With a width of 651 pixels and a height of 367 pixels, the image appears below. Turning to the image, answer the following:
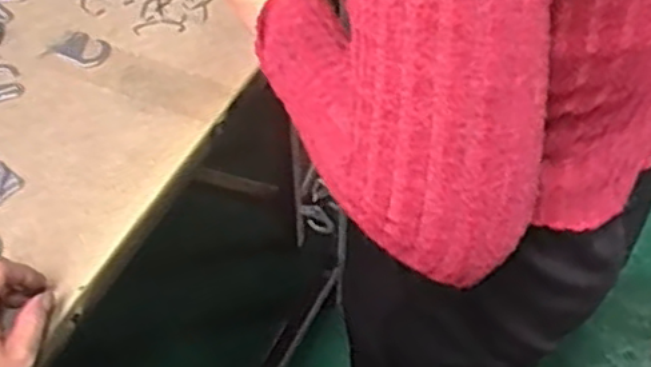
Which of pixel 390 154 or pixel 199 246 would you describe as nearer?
pixel 390 154

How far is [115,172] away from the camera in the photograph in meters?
0.678

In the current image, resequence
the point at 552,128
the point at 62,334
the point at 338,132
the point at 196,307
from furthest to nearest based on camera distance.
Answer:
the point at 196,307, the point at 62,334, the point at 552,128, the point at 338,132

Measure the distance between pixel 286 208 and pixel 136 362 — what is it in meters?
0.383

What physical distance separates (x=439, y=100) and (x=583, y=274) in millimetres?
315

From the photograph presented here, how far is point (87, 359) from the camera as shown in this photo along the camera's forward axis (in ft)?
4.420

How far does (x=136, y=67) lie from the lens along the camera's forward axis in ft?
2.483

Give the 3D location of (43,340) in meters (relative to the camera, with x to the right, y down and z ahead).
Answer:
(-0.200, 0.112, 0.593)

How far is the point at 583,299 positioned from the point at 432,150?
0.336m

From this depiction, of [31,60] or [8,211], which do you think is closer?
[8,211]

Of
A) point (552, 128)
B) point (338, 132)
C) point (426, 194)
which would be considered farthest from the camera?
point (552, 128)

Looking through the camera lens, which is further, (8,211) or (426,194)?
(8,211)

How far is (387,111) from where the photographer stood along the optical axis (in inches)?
14.96

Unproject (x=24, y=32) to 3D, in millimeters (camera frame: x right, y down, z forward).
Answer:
(-280, -140, 785)

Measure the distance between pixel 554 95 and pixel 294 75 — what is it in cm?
15.8

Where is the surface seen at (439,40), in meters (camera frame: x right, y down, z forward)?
(0.048, -0.060, 0.355)

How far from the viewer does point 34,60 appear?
76.7 centimetres

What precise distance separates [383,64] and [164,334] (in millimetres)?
1115

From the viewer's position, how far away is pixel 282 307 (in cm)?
146.6

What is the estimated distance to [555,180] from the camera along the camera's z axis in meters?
0.544

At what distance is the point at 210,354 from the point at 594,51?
1077 millimetres

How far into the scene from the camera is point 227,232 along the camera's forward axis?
148.6 cm

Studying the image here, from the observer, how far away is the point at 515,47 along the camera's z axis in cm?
36.1
